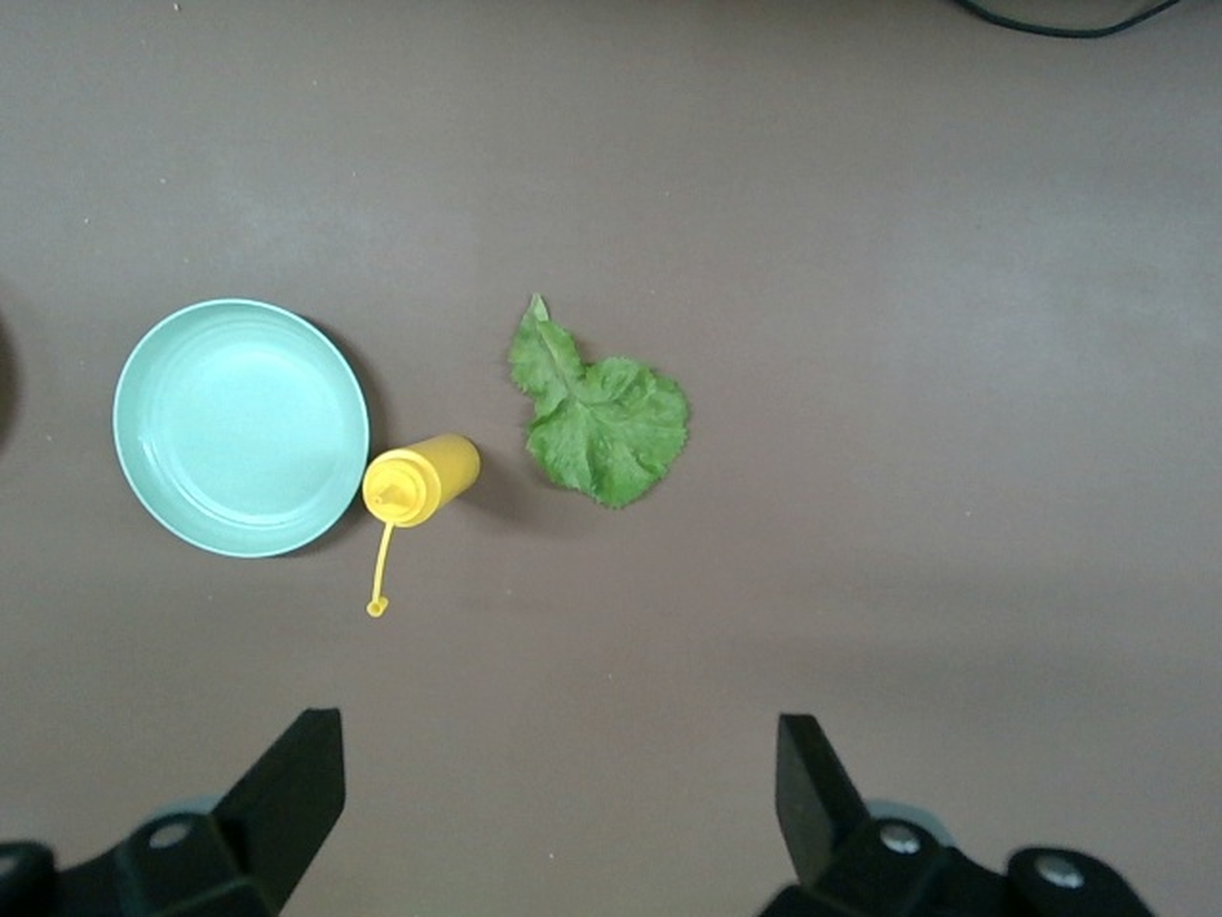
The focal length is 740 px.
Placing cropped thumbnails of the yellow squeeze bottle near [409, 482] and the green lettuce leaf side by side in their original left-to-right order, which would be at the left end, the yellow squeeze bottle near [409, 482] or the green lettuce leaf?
the yellow squeeze bottle
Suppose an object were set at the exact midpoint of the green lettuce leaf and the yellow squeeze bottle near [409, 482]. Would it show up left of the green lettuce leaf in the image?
yes
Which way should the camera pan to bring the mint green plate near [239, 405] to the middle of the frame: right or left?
left
